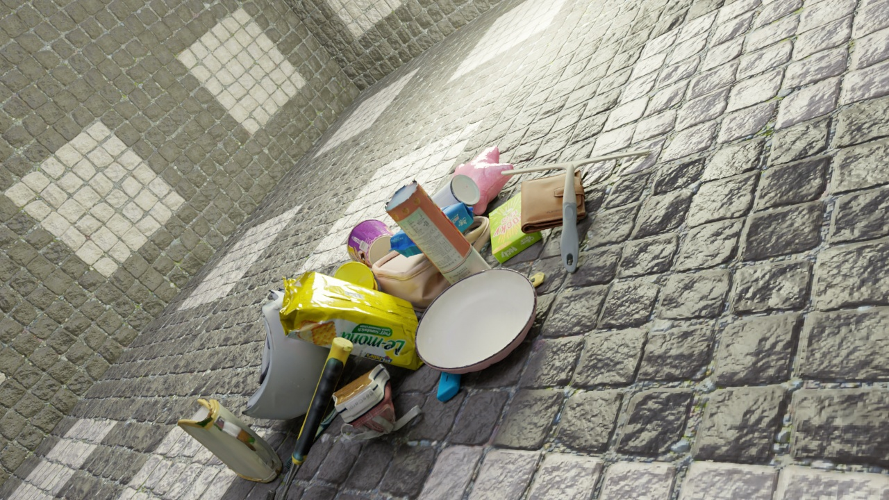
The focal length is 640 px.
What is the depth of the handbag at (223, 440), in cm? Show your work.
Edges: (197, 400), (281, 471)
Actual size: about 17.8 cm
Apparent size = sqrt((281 - 197)^2 + (471 - 400)^2) = 110 px
Depth = focal length * actual size / apparent size = 640 * 17.8 / 110 = 103.6 cm
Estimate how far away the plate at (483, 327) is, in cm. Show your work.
Edges: (420, 319), (535, 319)
Actual size: about 16.5 cm
Apparent size = 535 - 420 = 115 px
Depth = focal length * actual size / apparent size = 640 * 16.5 / 115 = 91.8 cm
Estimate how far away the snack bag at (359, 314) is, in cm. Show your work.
Edges: (282, 299), (415, 335)
Actual size: about 22.1 cm
Apparent size = sqrt((415 - 282)^2 + (335 - 299)^2) = 138 px
Depth = focal length * actual size / apparent size = 640 * 22.1 / 138 = 102.5 cm
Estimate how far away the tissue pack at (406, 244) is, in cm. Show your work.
Edges: (390, 249), (471, 209)
Actual size: about 15.8 cm
Apparent size = sqrt((471 - 390)^2 + (249 - 209)^2) = 90 px
Depth = focal length * actual size / apparent size = 640 * 15.8 / 90 = 112.4 cm
